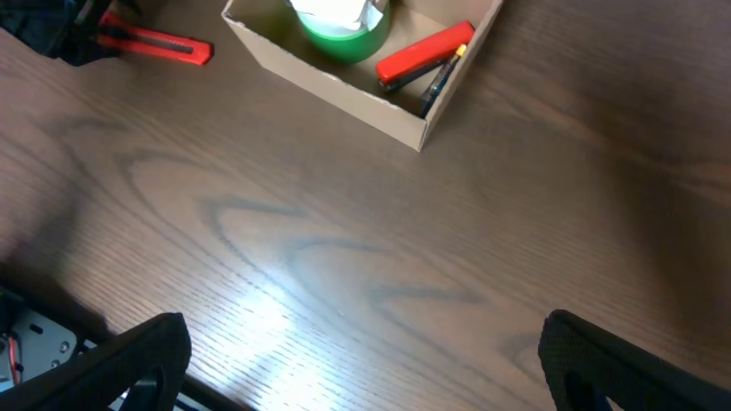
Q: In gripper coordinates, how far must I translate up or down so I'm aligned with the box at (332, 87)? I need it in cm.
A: For the arm to point straight at the box at (332, 87), its up/down shift in the end effector's frame is 3.1 cm up.
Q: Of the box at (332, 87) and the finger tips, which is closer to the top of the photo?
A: The box at (332, 87) is nearer the top of the photo than the finger tips.
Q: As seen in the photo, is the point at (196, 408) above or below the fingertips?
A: In the photo, the point at (196, 408) is below the fingertips.
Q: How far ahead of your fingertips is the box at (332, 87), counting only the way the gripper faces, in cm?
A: Something like 25.2 cm.
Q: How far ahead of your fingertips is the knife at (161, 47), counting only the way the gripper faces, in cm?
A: Something like 36.2 cm.
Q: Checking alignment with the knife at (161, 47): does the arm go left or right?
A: Left, I think.
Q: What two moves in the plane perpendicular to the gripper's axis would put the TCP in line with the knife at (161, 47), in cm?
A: Move the gripper 22.1 cm to the left and 6.0 cm up.
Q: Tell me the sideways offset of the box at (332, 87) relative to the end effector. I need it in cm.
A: About 2.6 cm to the left, I think.
